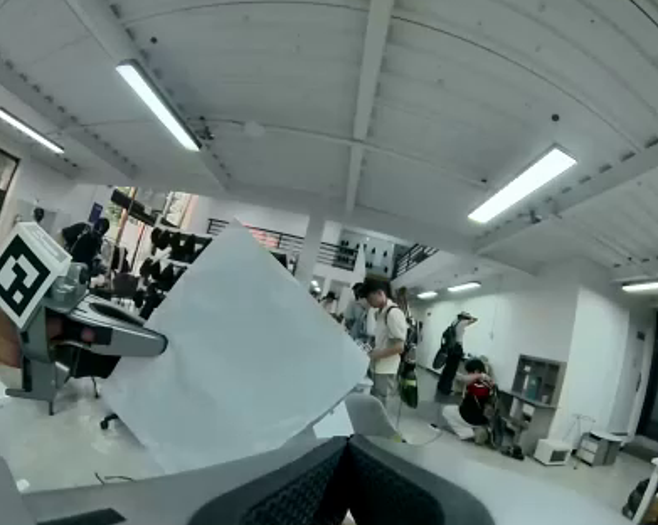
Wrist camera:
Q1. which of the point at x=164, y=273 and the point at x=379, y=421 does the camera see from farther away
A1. the point at x=164, y=273

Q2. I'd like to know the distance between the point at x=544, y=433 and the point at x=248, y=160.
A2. ~17.3 ft

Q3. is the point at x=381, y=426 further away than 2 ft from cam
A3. yes

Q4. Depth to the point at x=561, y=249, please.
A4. ~9.1 ft

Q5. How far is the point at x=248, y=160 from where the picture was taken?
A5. ~10.7 ft

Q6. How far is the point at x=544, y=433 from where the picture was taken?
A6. ~7.1 ft

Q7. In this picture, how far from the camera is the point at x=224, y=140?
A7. ~9.5 ft

